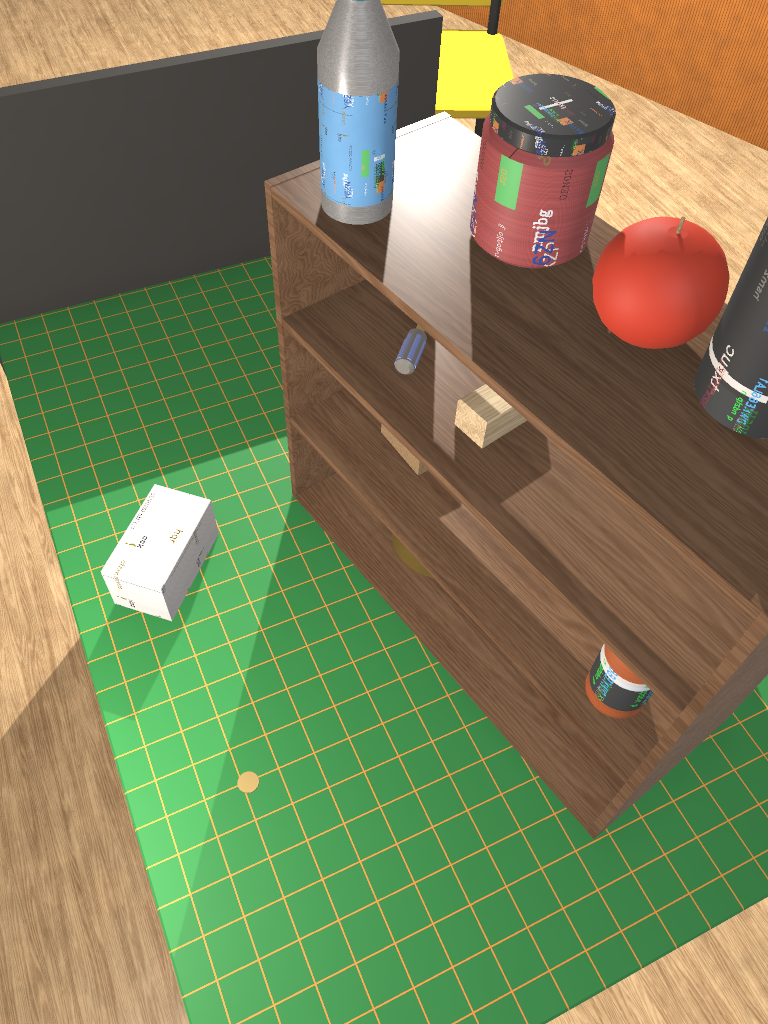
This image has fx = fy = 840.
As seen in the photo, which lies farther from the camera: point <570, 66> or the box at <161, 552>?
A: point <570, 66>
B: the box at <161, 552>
A: point <570, 66>
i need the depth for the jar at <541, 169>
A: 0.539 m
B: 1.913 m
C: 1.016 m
A: 0.539 m
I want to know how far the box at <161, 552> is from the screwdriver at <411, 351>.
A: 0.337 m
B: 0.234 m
A: 0.337 m
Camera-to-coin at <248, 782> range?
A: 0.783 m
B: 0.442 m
A: 0.783 m
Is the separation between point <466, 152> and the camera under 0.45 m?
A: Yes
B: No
B: No
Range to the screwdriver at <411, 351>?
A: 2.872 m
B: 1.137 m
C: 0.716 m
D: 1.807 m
C: 0.716 m
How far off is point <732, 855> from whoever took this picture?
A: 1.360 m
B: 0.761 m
B: 0.761 m
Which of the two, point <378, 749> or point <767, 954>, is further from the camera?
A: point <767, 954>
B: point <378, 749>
A: point <767, 954>
